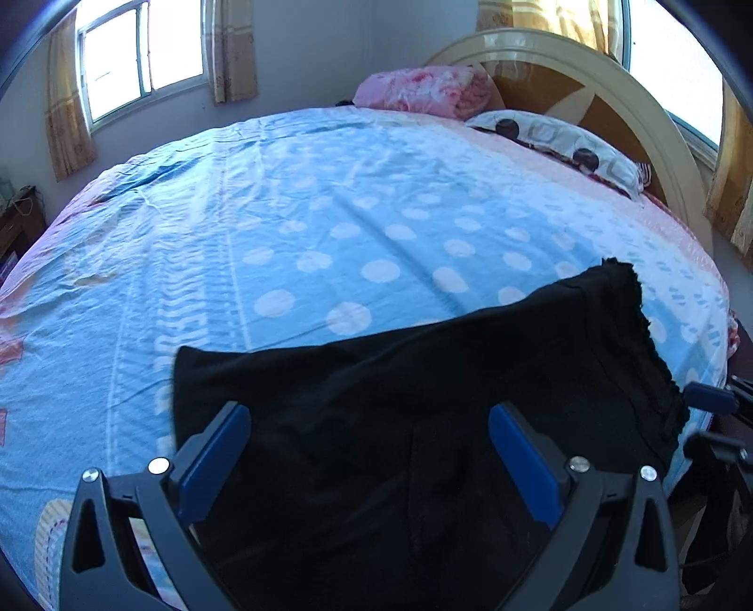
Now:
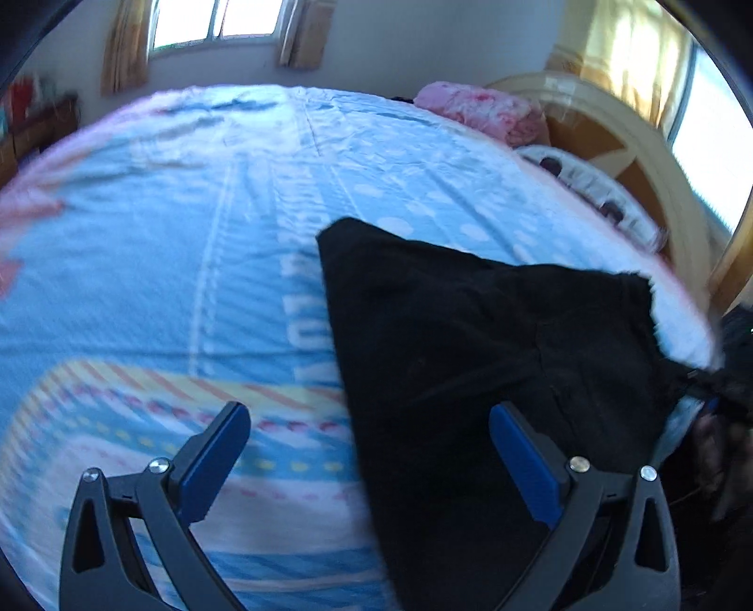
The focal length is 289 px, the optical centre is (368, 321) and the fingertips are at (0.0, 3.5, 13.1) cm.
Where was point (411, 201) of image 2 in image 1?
[303, 254]
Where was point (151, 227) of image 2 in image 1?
[77, 365]
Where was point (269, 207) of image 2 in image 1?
[151, 325]
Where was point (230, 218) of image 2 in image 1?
[126, 345]
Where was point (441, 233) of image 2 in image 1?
[331, 292]
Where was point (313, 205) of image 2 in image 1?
[193, 304]
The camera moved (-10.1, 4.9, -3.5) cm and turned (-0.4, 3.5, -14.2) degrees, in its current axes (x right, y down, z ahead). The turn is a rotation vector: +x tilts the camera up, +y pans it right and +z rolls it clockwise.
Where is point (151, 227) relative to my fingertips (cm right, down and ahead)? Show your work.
In image 1: (77, 365)
Lens distortion: too large to triangulate
Depth by eye ~ 17.5 cm
Right of the camera ~ -17.4 cm
Down from the camera ~ -7.6 cm
From the fingertips = (right, down, depth) - fingertips = (-17.4, -7.6, 17.5) - (0.0, 3.5, 13.1) = (-17.4, -11.1, 4.4) cm
Would the fingertips close on that exact spot? no
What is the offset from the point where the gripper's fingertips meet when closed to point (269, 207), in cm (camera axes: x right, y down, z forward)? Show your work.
In image 1: (151, 325)
Lens distortion: too large to triangulate
Depth by eye ~ 21.7 cm
Right of the camera ~ -8.2 cm
Down from the camera ~ -9.5 cm
From the fingertips = (right, down, depth) - fingertips = (-8.2, -9.5, 21.7) - (0.0, 3.5, 13.1) = (-8.2, -13.0, 8.6) cm
Would the fingertips close on that exact spot? no
